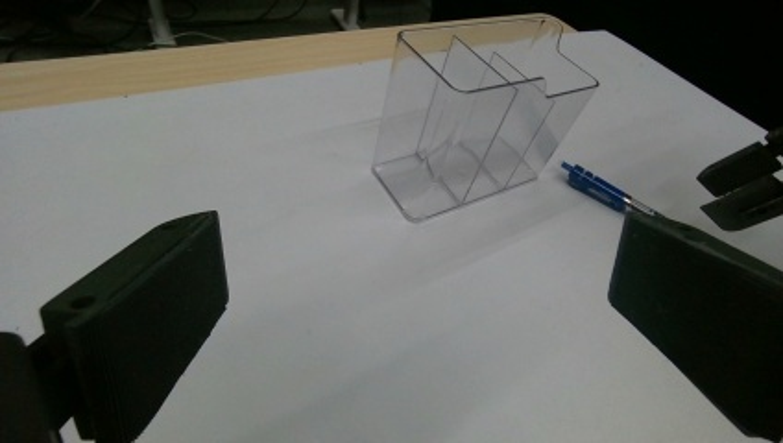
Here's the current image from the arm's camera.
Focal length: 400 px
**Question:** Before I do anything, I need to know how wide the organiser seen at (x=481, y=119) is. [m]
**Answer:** roughly 0.137 m

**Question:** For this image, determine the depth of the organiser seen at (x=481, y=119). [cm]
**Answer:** roughly 21.2 cm

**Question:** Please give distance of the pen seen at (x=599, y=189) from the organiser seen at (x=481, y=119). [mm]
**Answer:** roughly 156 mm

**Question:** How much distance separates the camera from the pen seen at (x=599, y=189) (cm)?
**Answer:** roughly 31.3 cm

